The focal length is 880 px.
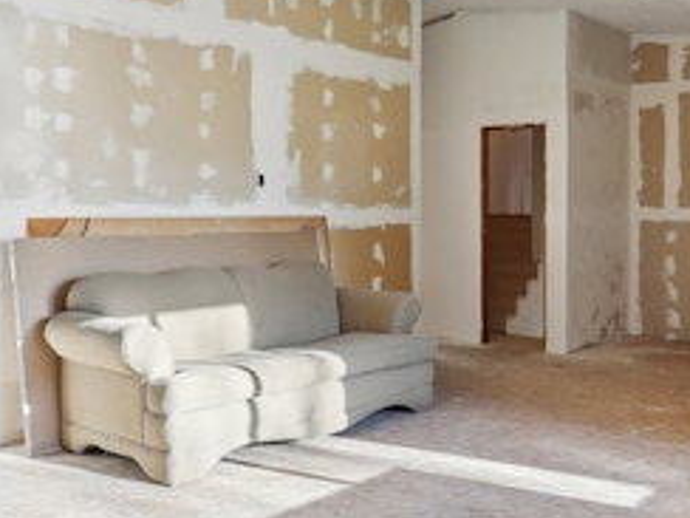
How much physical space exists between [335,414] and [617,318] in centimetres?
439

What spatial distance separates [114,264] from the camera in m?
4.77

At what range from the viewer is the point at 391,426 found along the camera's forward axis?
195 inches

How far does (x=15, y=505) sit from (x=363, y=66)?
164 inches

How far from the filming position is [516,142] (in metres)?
10.3

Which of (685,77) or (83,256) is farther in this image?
(685,77)

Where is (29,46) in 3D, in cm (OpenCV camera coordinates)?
(-165, -111, 448)

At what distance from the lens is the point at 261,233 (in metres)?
5.60

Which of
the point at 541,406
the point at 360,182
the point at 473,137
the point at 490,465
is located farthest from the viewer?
the point at 473,137

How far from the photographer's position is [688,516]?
353 cm

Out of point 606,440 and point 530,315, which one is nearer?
point 606,440

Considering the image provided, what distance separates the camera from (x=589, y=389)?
5.96 meters

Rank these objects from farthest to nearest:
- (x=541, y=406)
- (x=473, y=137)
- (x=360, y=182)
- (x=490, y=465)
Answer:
(x=473, y=137) → (x=360, y=182) → (x=541, y=406) → (x=490, y=465)

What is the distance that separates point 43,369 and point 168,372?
92cm

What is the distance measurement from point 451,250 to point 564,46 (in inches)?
79.0

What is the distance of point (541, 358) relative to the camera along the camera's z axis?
23.4ft

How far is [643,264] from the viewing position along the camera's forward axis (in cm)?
834

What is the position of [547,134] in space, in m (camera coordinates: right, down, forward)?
(1.70, -1.06, 7.45)

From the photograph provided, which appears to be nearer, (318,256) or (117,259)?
(117,259)

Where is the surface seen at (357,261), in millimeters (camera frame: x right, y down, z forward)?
(90, 12, 6614)

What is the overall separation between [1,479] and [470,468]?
7.04 feet

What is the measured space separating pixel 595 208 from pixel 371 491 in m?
4.69

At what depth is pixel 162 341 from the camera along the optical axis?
4.02 meters
